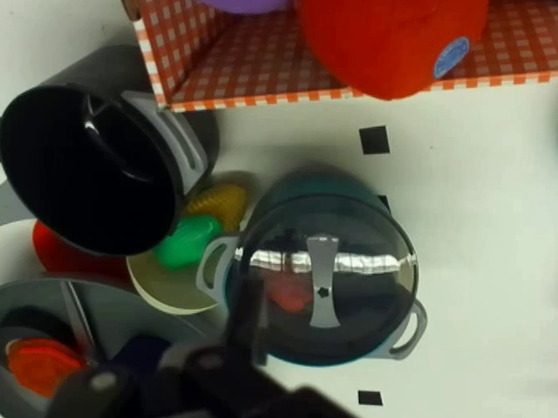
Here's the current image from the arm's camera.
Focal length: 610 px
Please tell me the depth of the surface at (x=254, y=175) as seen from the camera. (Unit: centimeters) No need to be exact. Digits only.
45
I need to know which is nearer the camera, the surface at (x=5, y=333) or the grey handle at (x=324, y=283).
grey handle at (x=324, y=283)
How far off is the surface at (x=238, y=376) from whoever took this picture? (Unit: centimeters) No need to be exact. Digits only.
11
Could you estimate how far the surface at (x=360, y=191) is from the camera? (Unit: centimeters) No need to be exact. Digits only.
42
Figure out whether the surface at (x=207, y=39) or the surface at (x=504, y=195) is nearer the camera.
surface at (x=207, y=39)
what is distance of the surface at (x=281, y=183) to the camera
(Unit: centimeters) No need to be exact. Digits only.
43
